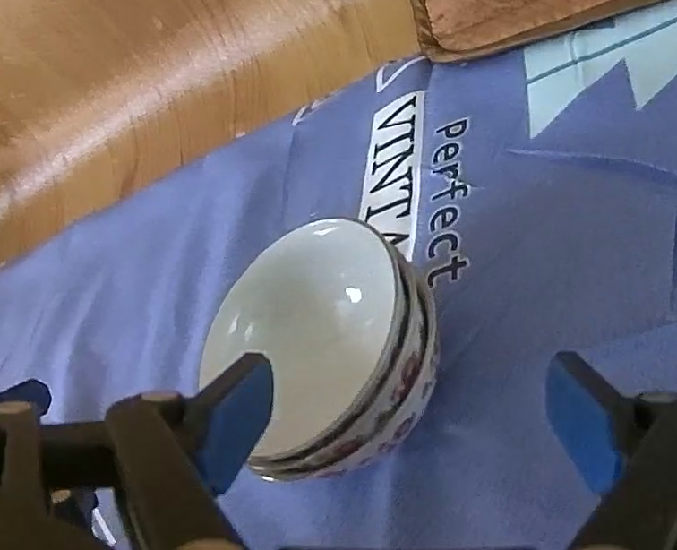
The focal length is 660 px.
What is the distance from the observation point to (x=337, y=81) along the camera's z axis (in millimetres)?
444

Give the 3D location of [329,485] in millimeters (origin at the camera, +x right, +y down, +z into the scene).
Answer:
(-5, 82, 252)

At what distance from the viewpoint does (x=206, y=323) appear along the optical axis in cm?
36.0

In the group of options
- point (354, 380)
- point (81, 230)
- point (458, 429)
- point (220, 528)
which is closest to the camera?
point (220, 528)

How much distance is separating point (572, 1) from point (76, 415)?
375 millimetres

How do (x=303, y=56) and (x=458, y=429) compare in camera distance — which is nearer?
(x=458, y=429)

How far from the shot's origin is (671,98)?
248mm

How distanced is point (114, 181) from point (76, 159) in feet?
0.21

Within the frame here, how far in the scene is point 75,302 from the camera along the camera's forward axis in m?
0.48

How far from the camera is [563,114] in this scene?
282mm

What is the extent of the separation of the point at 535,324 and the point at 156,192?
1.141ft

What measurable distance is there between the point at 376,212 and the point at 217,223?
128 mm

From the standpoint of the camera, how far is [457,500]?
215mm

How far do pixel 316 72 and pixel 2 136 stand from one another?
356mm

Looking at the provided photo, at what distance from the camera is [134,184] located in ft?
1.79

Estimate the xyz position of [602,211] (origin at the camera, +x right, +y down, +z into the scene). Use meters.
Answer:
(0.100, -0.023, 0.240)

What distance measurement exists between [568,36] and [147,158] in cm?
35.7

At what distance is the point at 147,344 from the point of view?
0.39 metres

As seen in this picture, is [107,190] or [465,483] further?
[107,190]

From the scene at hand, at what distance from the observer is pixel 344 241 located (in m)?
0.24

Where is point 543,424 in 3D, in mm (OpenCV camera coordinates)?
(66, 50, 209)

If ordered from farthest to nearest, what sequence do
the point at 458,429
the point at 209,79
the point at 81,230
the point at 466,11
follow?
the point at 81,230, the point at 209,79, the point at 466,11, the point at 458,429

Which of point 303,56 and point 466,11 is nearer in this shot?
point 466,11
